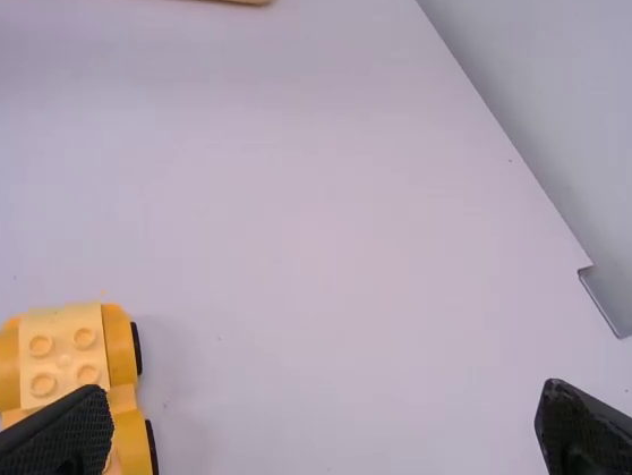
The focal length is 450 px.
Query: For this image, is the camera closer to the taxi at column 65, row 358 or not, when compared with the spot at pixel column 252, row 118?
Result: Yes.
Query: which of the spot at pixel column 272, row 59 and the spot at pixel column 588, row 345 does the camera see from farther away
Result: The spot at pixel column 272, row 59.
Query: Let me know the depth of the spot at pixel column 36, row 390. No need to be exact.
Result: ~17 cm.
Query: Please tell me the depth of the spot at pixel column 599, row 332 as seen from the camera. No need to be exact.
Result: ~36 cm.
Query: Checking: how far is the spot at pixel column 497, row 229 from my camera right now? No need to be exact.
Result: ~38 cm.
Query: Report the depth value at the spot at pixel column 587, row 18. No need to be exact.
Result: ~41 cm.
